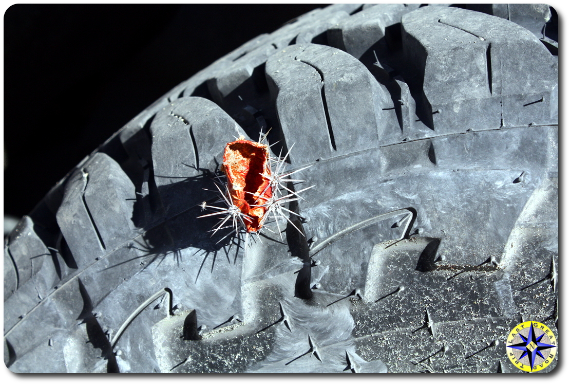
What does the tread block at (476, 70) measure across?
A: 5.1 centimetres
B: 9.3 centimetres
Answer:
A
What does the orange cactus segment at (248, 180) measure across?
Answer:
1.8 centimetres
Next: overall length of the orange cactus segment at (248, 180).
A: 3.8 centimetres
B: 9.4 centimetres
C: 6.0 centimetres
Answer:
A
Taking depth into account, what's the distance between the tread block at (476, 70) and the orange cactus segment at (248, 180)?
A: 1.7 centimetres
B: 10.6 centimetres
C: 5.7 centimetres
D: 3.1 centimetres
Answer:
B
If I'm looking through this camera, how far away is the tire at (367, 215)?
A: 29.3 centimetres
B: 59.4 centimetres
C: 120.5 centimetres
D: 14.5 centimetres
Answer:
A
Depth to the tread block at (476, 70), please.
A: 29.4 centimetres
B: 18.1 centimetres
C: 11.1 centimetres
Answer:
A
